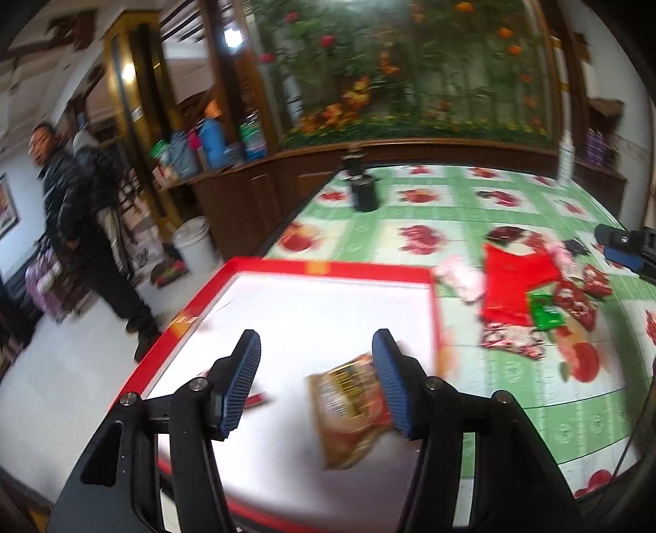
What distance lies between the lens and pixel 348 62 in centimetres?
102.9

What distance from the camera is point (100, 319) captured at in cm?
171.3

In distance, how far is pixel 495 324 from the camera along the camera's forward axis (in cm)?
19.9

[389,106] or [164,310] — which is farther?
[164,310]

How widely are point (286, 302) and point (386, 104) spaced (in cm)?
133.2

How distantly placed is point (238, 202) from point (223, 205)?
0.14 m

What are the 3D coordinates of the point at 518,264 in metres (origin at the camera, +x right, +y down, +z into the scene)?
(0.241, -0.005, 0.230)

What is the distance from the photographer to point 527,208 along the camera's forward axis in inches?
14.86

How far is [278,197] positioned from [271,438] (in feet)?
5.16

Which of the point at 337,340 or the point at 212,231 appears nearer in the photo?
the point at 337,340

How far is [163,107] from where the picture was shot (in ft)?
5.02

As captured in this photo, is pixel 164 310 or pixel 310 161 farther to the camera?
pixel 164 310

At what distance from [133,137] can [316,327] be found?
2.34 m

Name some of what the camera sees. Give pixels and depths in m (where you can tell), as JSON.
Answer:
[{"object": "white bottle", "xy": [568, 156]}, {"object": "blurred brown-orange snack packet", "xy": [348, 414], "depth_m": 0.149}, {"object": "large red packet", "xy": [516, 283], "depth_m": 0.215}, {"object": "black jar", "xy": [363, 188], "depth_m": 0.452}, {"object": "small red packet", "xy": [258, 399], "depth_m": 0.192}, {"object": "white bucket", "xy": [194, 246], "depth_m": 1.798}]

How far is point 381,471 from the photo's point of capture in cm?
12.7

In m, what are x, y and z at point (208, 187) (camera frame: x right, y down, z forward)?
(-0.722, -0.552, 1.542)

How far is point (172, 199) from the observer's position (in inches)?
71.76

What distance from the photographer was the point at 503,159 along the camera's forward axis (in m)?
1.00
